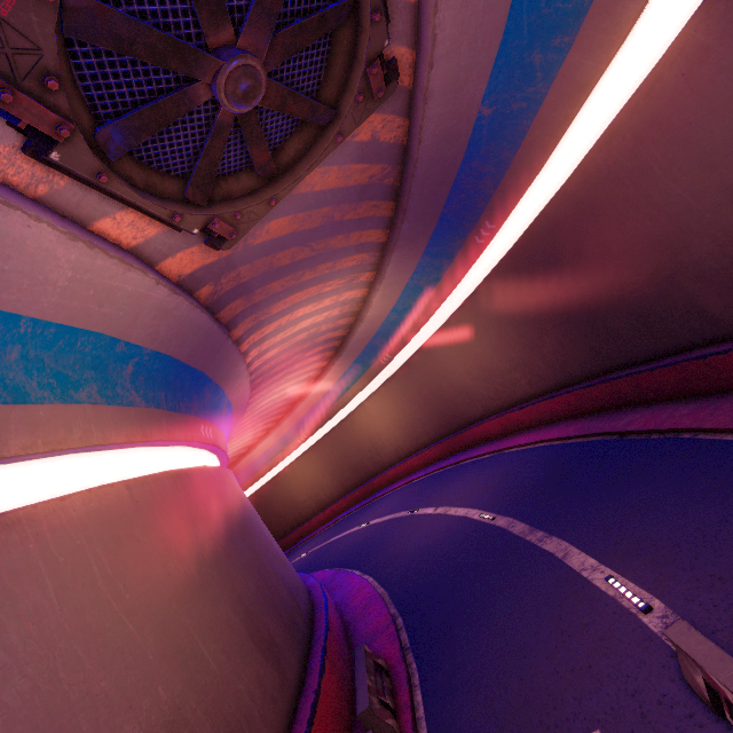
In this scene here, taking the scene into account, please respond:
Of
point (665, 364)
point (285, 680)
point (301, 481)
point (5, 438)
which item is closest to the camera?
point (5, 438)

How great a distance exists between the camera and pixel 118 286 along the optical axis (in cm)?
765

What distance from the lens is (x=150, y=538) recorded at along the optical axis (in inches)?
304

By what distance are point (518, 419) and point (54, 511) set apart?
65.2 feet

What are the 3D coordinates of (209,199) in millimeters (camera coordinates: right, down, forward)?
(-3384, -3581, 7875)

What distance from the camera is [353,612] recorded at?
14266 mm

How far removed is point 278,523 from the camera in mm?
43219

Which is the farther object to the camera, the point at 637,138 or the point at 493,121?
the point at 493,121

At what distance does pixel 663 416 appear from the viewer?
454 inches

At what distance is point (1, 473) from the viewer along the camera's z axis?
20.4 ft

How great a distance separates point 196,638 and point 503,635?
21.1 feet

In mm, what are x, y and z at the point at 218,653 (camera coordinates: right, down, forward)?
(-2956, 5718, 7305)

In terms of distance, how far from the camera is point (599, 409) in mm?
15328

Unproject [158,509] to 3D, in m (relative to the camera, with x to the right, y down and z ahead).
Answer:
(-4.85, 3.33, 8.55)

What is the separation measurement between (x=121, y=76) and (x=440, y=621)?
1348 cm

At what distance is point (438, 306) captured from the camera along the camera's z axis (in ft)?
69.3

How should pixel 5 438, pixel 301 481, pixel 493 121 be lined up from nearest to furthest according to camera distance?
1. pixel 5 438
2. pixel 493 121
3. pixel 301 481

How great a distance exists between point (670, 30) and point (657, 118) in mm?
1508

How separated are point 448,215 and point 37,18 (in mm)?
12979

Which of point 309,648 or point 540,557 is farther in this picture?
point 309,648

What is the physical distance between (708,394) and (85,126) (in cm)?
1592

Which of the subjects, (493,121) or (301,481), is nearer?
(493,121)

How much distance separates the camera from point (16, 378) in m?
6.31
